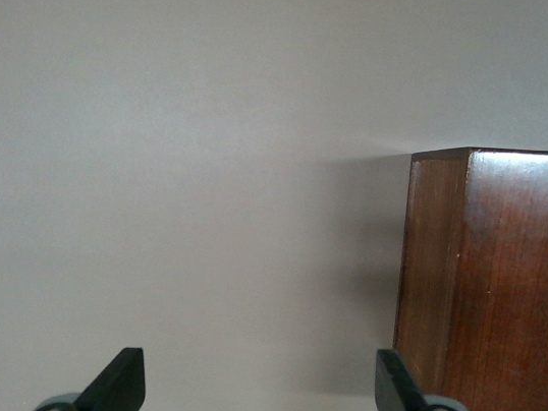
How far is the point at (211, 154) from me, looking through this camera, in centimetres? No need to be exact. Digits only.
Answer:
62
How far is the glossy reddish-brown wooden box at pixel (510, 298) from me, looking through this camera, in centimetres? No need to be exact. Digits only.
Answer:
41
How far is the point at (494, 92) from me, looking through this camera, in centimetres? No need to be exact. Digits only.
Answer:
59
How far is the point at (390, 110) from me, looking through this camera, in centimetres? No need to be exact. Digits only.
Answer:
60
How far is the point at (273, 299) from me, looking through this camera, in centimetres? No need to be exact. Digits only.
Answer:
64
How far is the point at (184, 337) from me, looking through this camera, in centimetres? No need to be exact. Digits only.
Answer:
65
